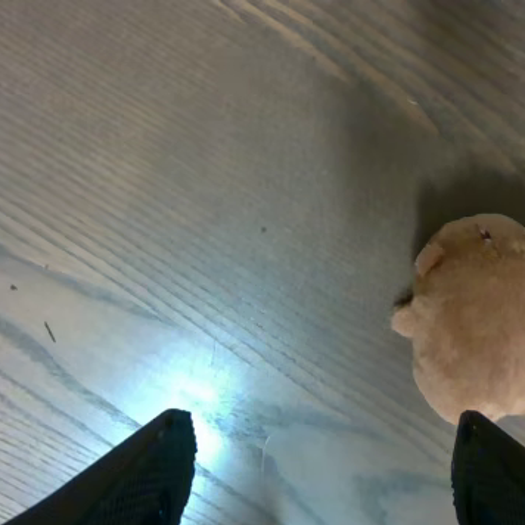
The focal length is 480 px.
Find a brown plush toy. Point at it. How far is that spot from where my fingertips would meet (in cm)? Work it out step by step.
Where the fingertips would meet: at (311, 435), depth: about 9.5 cm
Brown plush toy: at (481, 319), depth: about 22.0 cm
Forward = object depth - fingertip depth = 22.0 - 9.5 = 12.5 cm
Right of the fingertips: about 7.7 cm
Down from the fingertips: about -0.9 cm
Straight-line distance = sqrt(forward^2 + right^2 + down^2) = sqrt(12.5^2 + 7.7^2 + (-0.9)^2) = 14.7 cm
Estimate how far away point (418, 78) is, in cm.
29.4
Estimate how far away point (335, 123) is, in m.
0.293
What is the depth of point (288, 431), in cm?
30.2
